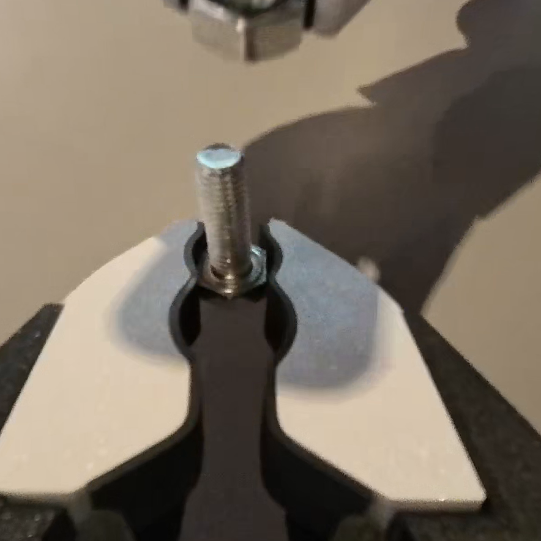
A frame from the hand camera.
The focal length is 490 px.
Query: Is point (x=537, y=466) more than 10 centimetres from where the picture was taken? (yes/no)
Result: No
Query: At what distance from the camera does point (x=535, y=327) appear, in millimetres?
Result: 203 millimetres
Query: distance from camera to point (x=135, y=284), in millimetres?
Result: 98 millimetres
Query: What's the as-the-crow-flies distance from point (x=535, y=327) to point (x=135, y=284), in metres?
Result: 0.168 metres
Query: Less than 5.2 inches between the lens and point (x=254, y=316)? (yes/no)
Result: No
